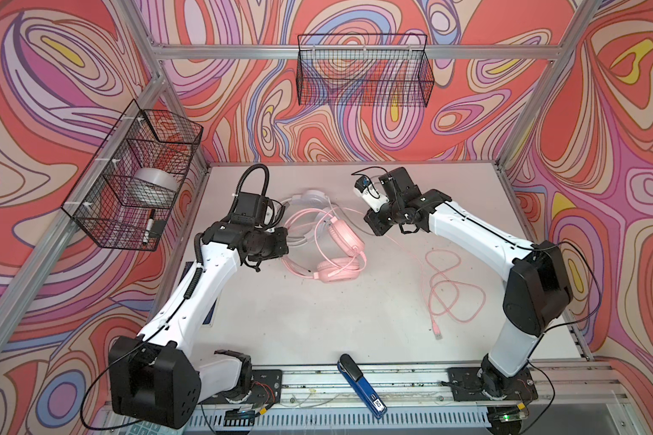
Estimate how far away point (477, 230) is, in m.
0.550
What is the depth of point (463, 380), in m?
0.749
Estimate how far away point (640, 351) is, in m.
0.696
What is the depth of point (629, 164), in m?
0.728
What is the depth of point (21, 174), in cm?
54.9
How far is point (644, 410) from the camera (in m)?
0.700
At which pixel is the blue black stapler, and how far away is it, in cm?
(372, 399), 69.3 cm
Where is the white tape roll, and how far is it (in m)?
(147, 186), 0.709 m
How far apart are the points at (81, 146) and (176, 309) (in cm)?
48.5
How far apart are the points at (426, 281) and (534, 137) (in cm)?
64.3
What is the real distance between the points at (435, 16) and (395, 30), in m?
0.116
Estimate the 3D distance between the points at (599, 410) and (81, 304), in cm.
119.0
